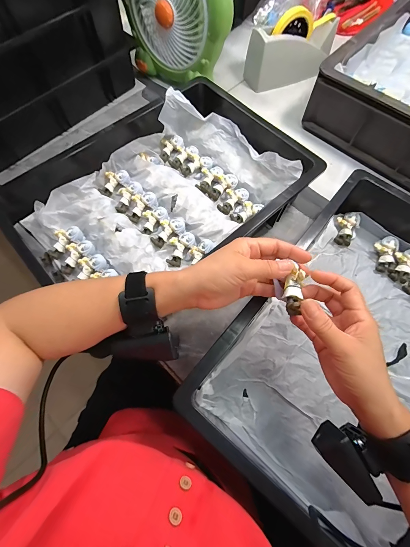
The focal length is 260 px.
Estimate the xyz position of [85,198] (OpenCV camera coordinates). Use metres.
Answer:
(-0.214, -0.134, 0.458)

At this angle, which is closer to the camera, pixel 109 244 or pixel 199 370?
pixel 199 370

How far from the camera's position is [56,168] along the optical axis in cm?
44.8

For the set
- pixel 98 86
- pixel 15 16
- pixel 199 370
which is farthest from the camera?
pixel 98 86

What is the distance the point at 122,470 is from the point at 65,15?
64.8 cm

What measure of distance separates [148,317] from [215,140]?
389 millimetres

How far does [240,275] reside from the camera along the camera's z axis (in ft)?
0.812

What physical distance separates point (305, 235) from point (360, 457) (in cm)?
26.1

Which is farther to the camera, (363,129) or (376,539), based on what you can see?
(363,129)

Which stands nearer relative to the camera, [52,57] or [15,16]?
[15,16]

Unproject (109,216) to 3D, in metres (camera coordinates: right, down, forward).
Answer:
(-0.166, -0.099, 0.446)

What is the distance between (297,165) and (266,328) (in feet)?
0.846

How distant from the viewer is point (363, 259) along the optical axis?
44.0 cm

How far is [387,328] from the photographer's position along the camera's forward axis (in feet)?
1.304

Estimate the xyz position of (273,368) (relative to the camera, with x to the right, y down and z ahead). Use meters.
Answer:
(0.101, 0.140, 0.376)

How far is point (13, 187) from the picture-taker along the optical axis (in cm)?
41.3

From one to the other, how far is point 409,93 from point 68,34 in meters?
0.654

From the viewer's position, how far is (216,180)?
0.486m

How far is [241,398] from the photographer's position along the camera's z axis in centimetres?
35.8

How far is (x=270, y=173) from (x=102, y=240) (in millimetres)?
321

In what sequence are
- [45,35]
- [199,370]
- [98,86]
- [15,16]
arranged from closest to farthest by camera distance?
[199,370] → [15,16] → [45,35] → [98,86]

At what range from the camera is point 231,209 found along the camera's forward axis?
458 millimetres

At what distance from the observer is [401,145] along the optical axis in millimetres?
459
